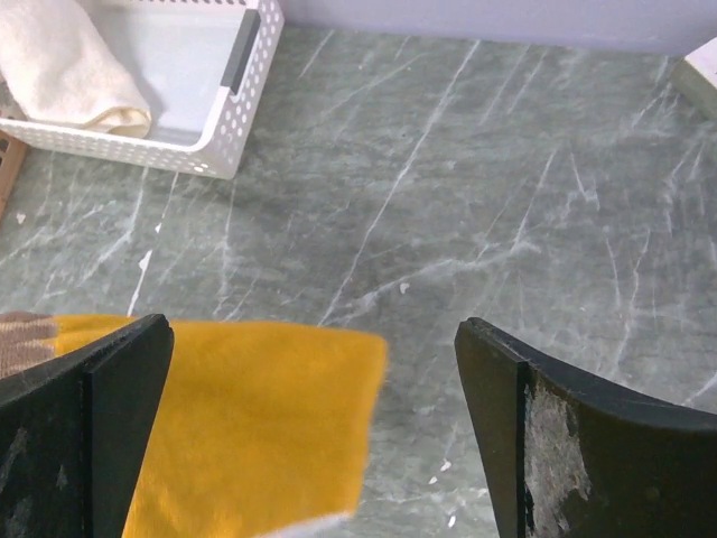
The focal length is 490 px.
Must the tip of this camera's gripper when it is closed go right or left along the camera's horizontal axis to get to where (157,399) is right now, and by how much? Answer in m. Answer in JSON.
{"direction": "left", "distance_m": 0.043}

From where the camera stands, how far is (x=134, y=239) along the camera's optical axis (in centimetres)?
49.0

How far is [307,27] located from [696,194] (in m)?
0.397

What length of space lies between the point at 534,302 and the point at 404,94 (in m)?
0.230

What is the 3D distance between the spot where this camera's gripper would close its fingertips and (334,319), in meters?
0.285

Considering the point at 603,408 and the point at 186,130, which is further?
the point at 186,130

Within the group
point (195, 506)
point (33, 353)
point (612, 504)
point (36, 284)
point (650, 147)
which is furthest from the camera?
point (36, 284)

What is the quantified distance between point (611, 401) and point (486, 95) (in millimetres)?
426

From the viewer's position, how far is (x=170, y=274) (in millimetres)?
473

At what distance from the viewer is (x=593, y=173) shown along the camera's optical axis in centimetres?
42.3

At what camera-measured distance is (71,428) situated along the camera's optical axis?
3.57 inches

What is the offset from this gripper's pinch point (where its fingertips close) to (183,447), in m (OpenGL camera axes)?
(-0.069, -0.067, -0.077)

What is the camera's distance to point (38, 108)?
470mm

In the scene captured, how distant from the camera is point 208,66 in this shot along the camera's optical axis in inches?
20.48

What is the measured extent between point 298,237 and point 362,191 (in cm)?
7.4

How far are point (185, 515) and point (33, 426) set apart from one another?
0.556 ft

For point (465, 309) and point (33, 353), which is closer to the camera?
point (33, 353)

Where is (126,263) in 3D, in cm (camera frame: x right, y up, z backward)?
(-23.9, 0.5, -48.6)

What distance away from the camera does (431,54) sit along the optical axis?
47.8 centimetres

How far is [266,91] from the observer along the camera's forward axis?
1.651 feet

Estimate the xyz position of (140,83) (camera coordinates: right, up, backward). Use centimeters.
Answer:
(-24.6, 20.9, -53.1)

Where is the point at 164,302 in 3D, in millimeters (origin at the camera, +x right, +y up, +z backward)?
(-192, -33, -468)

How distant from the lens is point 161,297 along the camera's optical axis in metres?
0.469

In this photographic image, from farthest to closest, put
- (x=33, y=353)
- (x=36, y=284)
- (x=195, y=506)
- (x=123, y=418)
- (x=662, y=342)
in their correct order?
(x=36, y=284) → (x=662, y=342) → (x=195, y=506) → (x=33, y=353) → (x=123, y=418)

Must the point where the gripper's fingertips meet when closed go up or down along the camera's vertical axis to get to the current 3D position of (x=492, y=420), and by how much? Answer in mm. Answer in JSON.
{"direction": "down", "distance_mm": 18}

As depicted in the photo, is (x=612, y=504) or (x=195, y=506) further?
(x=195, y=506)

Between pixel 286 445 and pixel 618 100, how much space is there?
40.0cm
